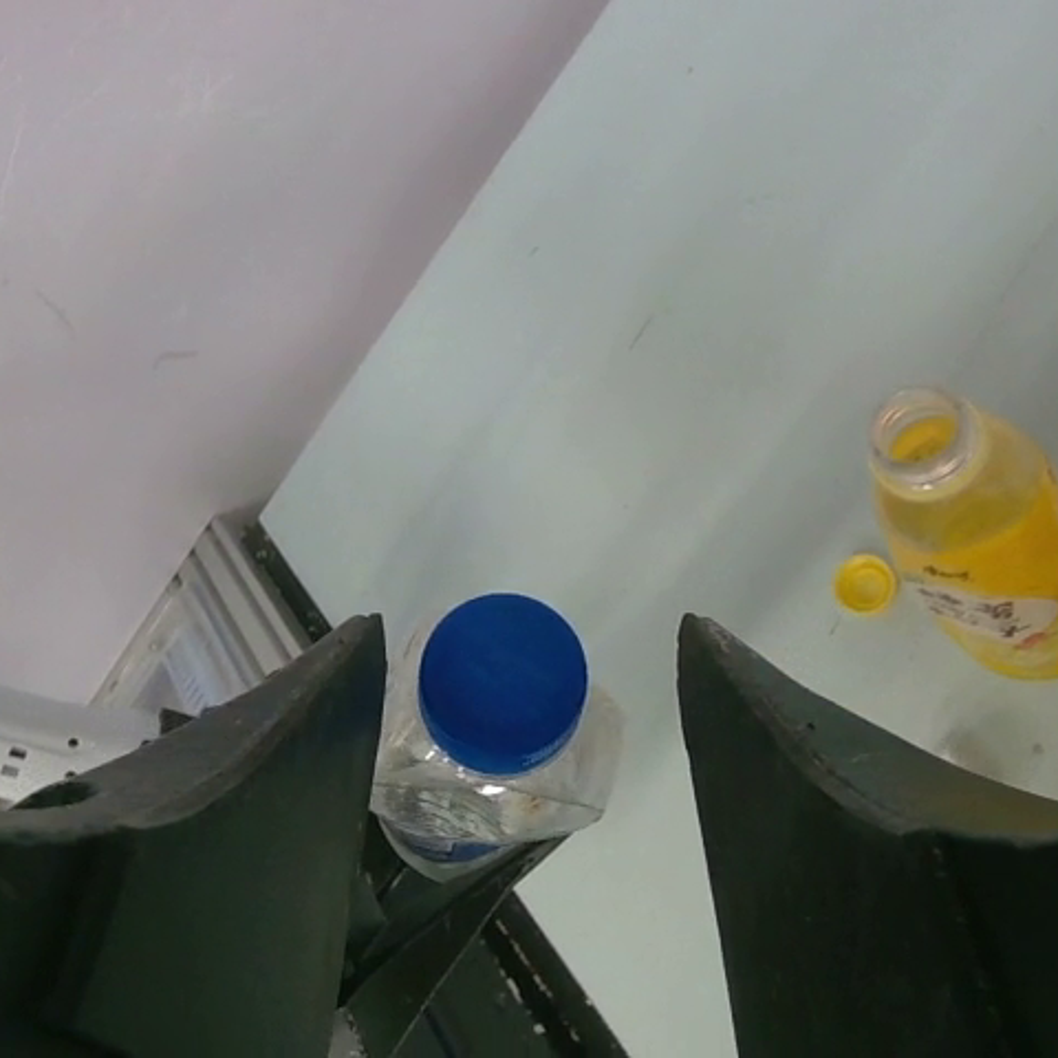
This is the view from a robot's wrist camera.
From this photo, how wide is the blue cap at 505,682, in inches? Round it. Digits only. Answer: 1
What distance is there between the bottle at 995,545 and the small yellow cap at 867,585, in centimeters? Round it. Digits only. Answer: 19
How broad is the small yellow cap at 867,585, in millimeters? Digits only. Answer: 31
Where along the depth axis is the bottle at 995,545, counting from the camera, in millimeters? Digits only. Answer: 253
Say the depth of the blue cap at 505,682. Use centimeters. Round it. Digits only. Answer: 15
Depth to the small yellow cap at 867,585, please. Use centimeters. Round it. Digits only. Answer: 44
